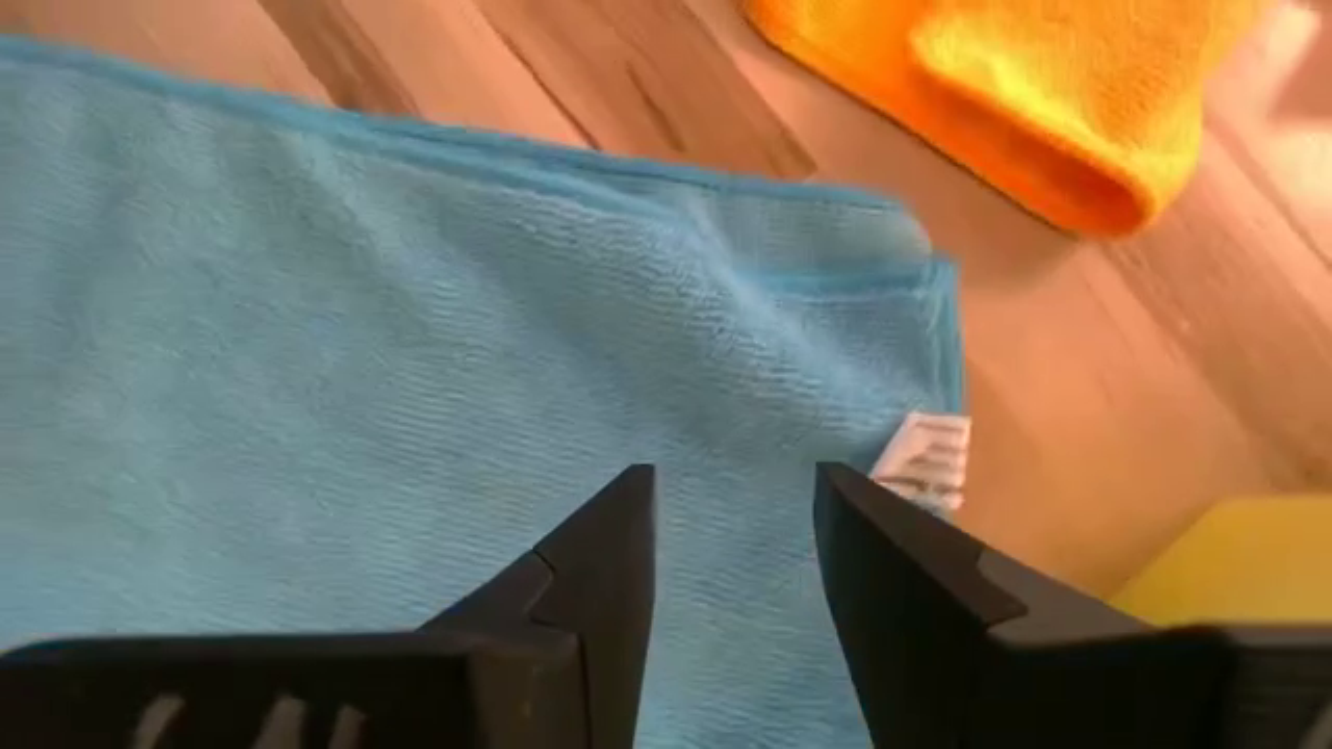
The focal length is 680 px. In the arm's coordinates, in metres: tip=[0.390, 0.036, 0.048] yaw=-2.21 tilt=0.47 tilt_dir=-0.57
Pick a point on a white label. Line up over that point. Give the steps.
White label: pixel (925, 452)
Where the gripper would land: (729, 477)
Gap right in the image ≈ 0.047 m
Gap up in the image ≈ 0.006 m
Image right, in the arm's axes = (cos(yaw), sin(yaw)) = (cos(-2.21), sin(-2.21)) = (-0.597, -0.803)
Image up, in the arm's axes = (-sin(yaw), cos(yaw)) = (0.803, -0.597)
Move = gap right · image right + gap up · image up = 0.047 · (-0.597, -0.803) + 0.006 · (0.803, -0.597) = (-0.023, -0.041) m
Target = tip + move = (0.390, 0.036) + (-0.023, -0.041) = (0.367, -0.005) m
Distance to move = √((-0.023)² + (-0.041)²) = 0.047 m
Lined up already (within 0.02 m)? 0.047 ≥ 0.02, so no
